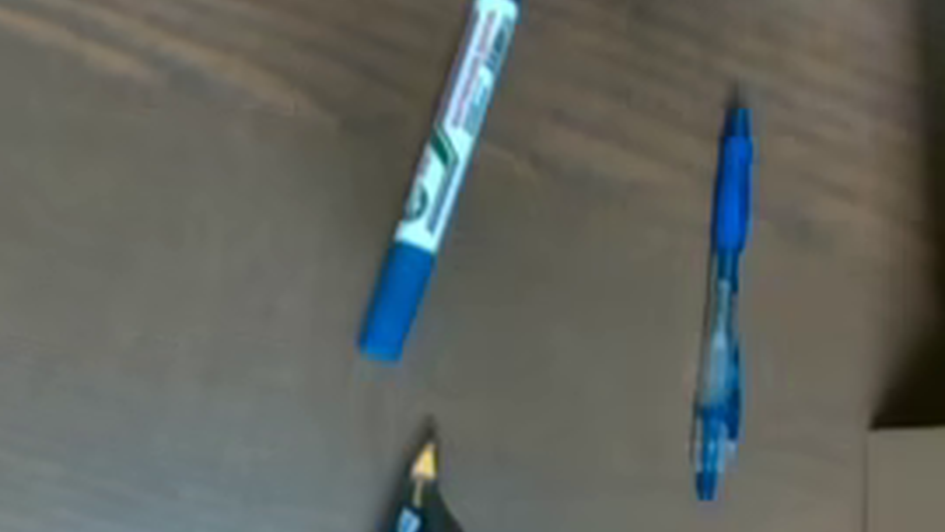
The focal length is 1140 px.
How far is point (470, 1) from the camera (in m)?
0.404
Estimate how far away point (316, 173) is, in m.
0.387
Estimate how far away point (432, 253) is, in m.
0.380
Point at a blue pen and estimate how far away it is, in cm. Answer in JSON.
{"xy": [736, 152], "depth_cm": 41.0}
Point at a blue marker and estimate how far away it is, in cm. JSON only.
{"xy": [439, 169], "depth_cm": 38.2}
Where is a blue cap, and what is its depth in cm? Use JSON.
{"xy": [400, 278], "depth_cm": 37.7}
